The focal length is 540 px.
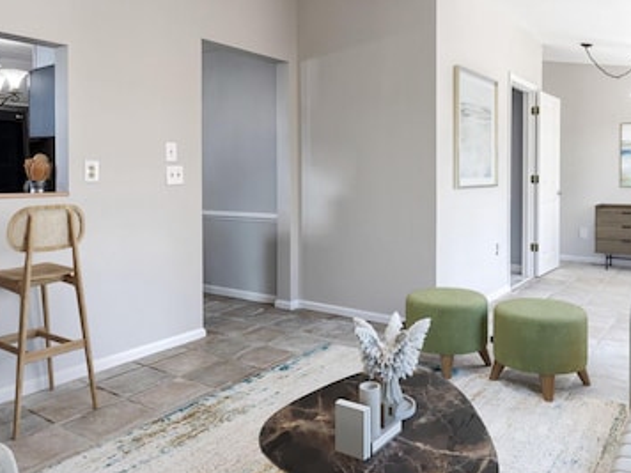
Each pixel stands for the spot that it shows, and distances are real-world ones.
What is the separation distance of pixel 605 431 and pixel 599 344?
1416mm

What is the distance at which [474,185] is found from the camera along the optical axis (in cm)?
455

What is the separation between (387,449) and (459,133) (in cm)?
306

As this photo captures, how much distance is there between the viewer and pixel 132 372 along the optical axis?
3535 mm

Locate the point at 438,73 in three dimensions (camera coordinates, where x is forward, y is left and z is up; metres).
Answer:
(3.96, -0.96, 1.26)

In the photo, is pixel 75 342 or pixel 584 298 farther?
pixel 584 298

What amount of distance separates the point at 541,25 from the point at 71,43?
4288 millimetres

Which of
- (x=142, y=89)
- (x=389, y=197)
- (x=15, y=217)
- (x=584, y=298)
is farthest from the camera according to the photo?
(x=584, y=298)

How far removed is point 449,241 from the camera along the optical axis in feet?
13.9

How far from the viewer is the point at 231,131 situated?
521cm

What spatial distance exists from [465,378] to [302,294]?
1.96 metres

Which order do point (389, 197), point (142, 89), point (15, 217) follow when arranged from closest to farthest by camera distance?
1. point (15, 217)
2. point (142, 89)
3. point (389, 197)

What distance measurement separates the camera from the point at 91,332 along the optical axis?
11.5ft

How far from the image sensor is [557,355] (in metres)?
2.81

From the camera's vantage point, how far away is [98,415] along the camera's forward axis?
2.96m

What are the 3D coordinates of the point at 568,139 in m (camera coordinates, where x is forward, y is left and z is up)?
(7.07, -3.56, 1.37)

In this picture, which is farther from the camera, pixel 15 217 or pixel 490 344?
pixel 490 344

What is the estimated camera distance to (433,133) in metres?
3.99

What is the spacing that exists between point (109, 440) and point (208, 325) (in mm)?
1820

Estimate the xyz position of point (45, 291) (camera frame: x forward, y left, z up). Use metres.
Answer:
(3.19, 1.45, -0.28)

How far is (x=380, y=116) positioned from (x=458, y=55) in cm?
84

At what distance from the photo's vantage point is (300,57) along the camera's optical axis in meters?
4.62
